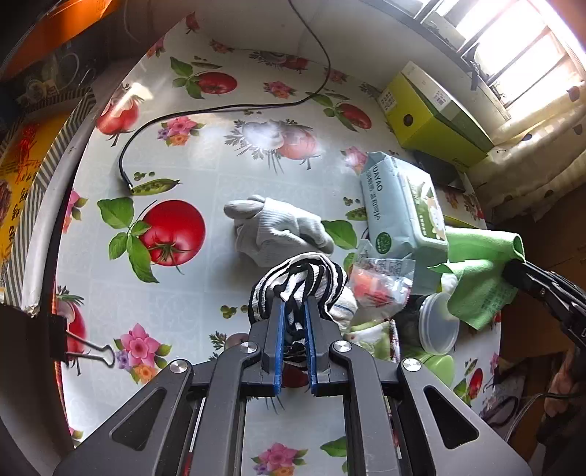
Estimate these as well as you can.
Looking at the point at (123, 372) and the point at (373, 241), the one further back is the point at (373, 241).
From the viewpoint of this photo, the point at (352, 82) is 0.39 metres away.
The range offset of the point at (116, 300) beyond the point at (251, 380) is 0.09 metres.
In the depth comparison of the point at (354, 174) and the point at (314, 225), the closer one is the point at (314, 225).
The 3D distance between the point at (123, 372) and the point at (116, 300) comes to 0.07 metres.
